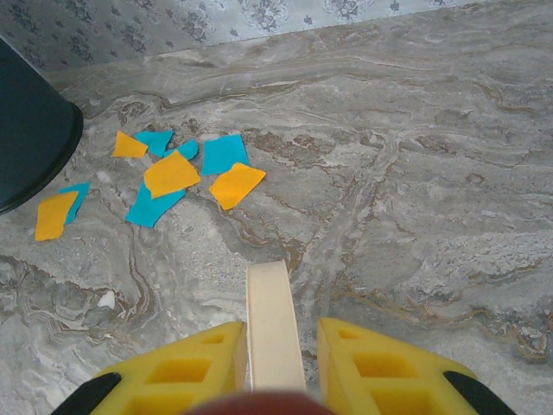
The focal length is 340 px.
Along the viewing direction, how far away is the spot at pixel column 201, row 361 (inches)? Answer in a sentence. The camera sees the spot at pixel column 201, row 361 at a depth of 2.8 in.
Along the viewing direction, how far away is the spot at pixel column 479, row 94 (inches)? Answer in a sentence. The camera sees the spot at pixel column 479, row 94 at a depth of 13.7 in.
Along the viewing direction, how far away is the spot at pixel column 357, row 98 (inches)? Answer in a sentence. The camera sees the spot at pixel column 357, row 98 at a depth of 15.4 in.
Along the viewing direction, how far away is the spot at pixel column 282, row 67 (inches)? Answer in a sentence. The camera sees the spot at pixel column 282, row 67 at a depth of 18.1 in.
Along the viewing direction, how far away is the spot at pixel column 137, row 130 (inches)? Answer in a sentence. The camera sees the spot at pixel column 137, row 130 at a depth of 18.8 in.
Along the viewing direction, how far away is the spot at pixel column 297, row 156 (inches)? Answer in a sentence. The camera sees the spot at pixel column 297, row 156 at a depth of 14.6 in.
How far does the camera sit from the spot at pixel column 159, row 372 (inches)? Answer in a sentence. The camera is separated from the spot at pixel column 159, row 372 by 2.7 in.
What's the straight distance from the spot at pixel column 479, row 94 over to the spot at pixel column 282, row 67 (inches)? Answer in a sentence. The spot at pixel column 479, row 94 and the spot at pixel column 282, row 67 sit about 9.6 in from each other.
